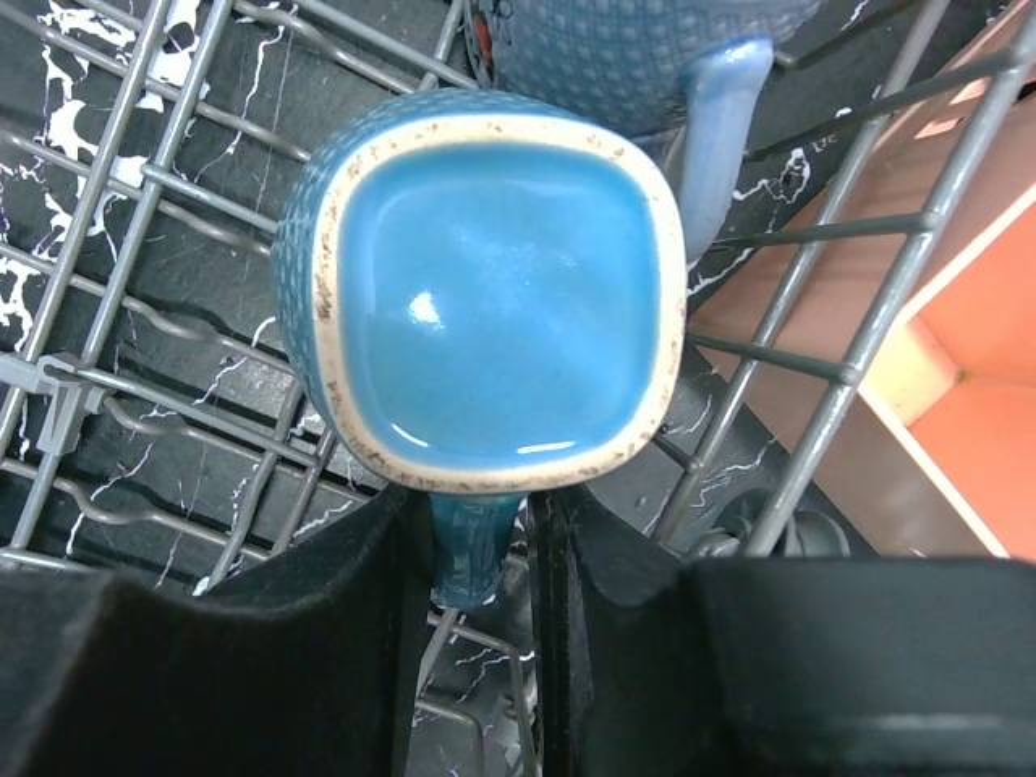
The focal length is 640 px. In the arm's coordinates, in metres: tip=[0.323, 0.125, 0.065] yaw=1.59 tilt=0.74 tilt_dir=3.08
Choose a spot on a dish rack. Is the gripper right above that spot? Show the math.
Dish rack: pixel (81, 389)
Where the gripper would land: (484, 466)
Offset right in the image ≈ -0.113 m
Offset up in the image ≈ 0.013 m
Image right, in the arm's axes = (cos(yaw), sin(yaw)) = (cos(1.59), sin(1.59)) = (-0.019, 1.000)
Image up, in the arm's axes = (-sin(yaw), cos(yaw)) = (-1.000, -0.019)
Move = offset right × image right + offset up × image up = -0.113 × (-0.019, 1.000) + 0.013 × (-1.000, -0.019) = (-0.011, -0.113) m
New position = tip + move = (0.323, 0.125) + (-0.011, -0.113) = (0.312, 0.012) m
Distance to move = √((-0.011)² + (-0.113)²) = 0.114 m
Lined up (within 0.02 m)? 0.114 ≥ 0.02, so no
